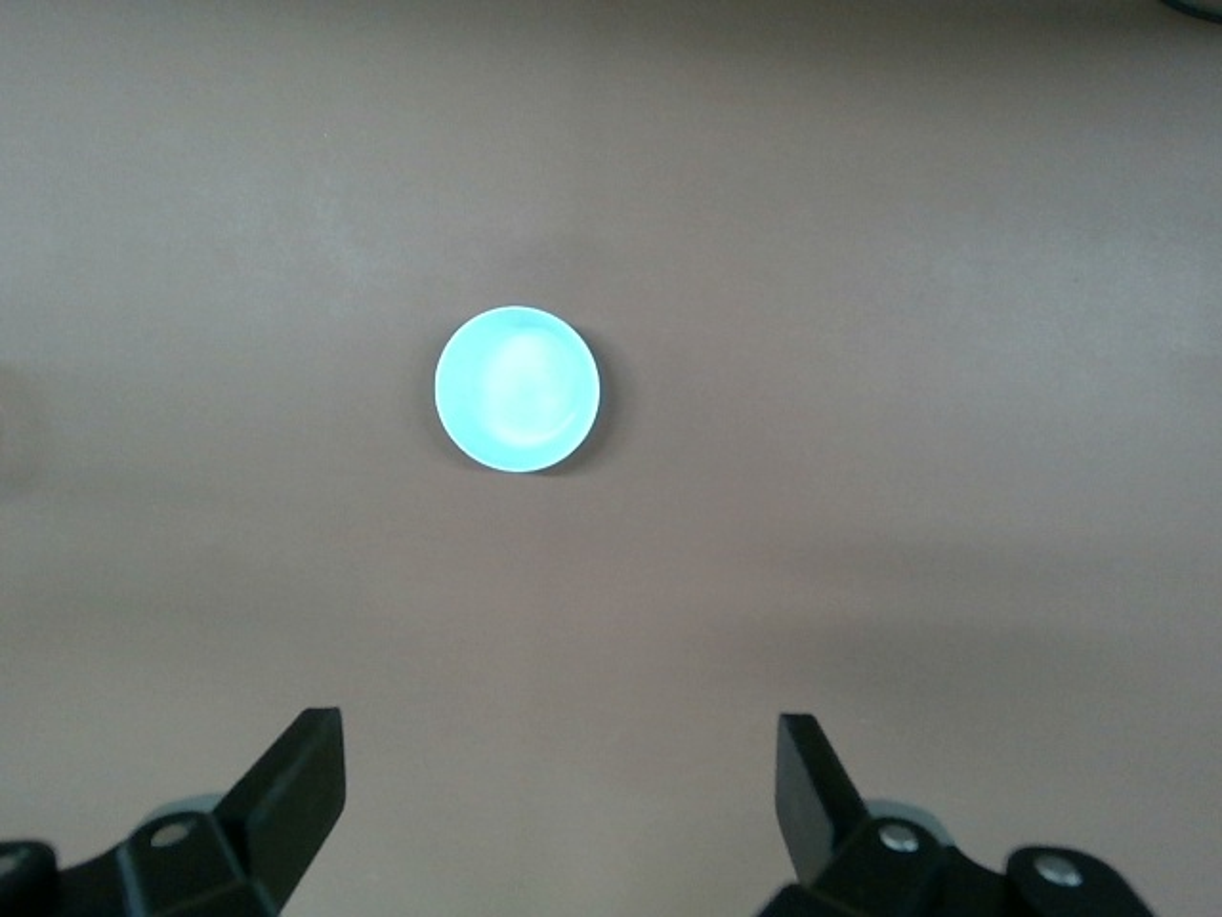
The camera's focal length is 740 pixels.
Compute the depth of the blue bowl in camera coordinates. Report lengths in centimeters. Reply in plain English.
Close to 57.7 centimeters.
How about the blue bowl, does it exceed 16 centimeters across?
no
